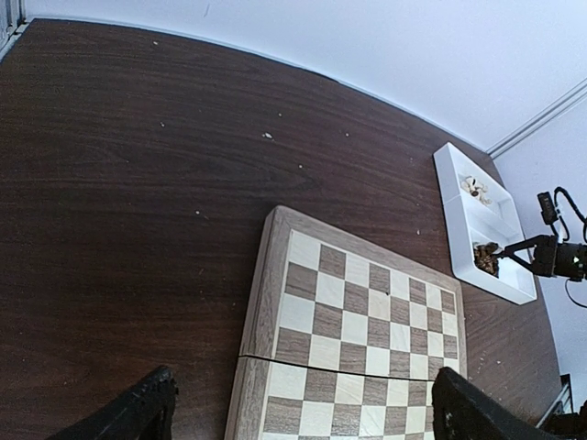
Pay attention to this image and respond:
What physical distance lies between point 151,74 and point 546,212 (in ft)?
2.023

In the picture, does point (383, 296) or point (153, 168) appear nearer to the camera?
point (153, 168)

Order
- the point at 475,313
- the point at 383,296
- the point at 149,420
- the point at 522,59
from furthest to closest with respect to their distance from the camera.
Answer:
the point at 522,59
the point at 475,313
the point at 383,296
the point at 149,420

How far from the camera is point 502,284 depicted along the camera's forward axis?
44.5 cm

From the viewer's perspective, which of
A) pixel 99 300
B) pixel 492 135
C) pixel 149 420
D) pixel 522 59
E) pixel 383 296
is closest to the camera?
pixel 149 420

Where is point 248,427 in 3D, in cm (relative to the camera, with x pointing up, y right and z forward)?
(-14.7, -4.0, 19.4)

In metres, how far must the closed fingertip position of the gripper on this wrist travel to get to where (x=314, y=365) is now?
0.162

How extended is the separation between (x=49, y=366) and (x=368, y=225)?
36.6 centimetres

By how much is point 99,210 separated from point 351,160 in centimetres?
32.3

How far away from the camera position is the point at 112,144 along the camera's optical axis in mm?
258

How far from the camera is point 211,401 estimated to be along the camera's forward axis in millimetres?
213

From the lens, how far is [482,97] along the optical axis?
61.7 centimetres

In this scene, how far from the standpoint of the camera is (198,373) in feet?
0.715

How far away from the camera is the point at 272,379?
0.722ft

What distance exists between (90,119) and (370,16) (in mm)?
438

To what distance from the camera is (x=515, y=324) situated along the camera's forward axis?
49.2cm

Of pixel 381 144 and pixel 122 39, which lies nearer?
pixel 122 39

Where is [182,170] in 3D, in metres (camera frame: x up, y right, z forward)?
(0.058, -0.119, 0.286)

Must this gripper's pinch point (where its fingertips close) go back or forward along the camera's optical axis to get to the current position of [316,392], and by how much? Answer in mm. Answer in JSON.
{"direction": "forward", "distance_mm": 139}

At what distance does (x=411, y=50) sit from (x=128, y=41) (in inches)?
18.77

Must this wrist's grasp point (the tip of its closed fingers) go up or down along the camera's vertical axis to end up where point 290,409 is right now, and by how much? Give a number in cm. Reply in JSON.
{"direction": "down", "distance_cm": 8.9}

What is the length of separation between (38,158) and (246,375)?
27.1cm

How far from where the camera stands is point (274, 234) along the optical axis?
28.0cm

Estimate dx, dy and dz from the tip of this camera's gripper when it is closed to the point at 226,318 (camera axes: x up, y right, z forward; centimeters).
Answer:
(-2.3, -6.6, 15.7)

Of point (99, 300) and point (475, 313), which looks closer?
point (99, 300)

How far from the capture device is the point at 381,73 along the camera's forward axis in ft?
1.752

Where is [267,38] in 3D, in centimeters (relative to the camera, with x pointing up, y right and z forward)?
(30.9, -5.7, 43.6)
